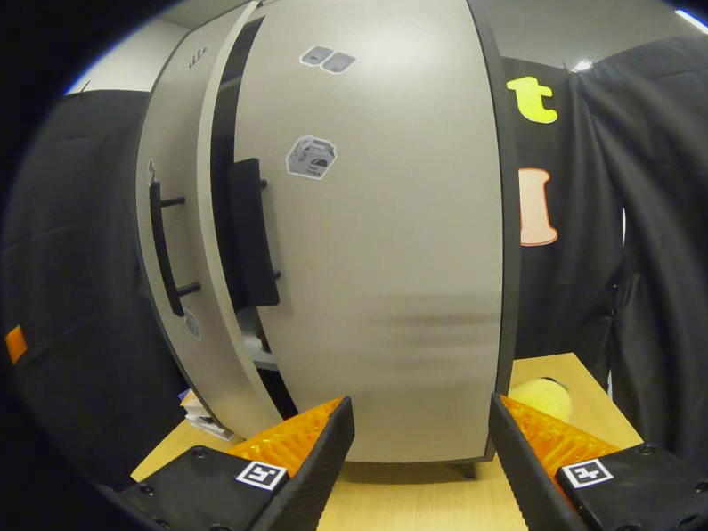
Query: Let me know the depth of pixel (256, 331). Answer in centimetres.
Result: Roughly 30.2cm
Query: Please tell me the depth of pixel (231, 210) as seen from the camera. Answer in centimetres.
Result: Roughly 23.3cm
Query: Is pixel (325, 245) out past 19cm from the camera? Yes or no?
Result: Yes
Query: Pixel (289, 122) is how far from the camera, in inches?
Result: Roughly 9.3in
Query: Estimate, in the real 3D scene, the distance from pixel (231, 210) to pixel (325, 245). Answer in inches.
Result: Roughly 3.7in
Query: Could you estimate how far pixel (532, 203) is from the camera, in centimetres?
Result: Roughly 81.0cm
